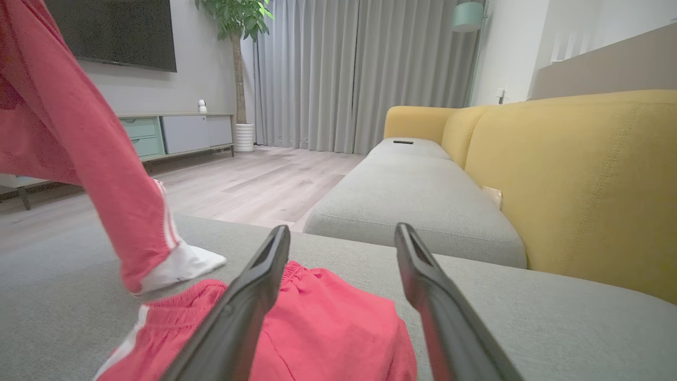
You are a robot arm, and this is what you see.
How much distance separates the camera from the potted plant at (237, 21)? Use m.
2.97m
How far is the TV cabinet at (180, 132) from me, looking through this camera? Use m.
2.35m
Relative to the camera, is point (414, 110) nearer than the hanging garment at (106, 158)?
no
Depth to point (611, 97), please. Use m.
0.51m
What's the camera's distance to point (218, 136)? Use m.
2.88m
How far into the scene is point (304, 350), counting from the camera? Use m.
0.18m
Depth to point (111, 270), please. Use m.
0.34m
i need the depth for point (171, 170)
Use m.
2.41m
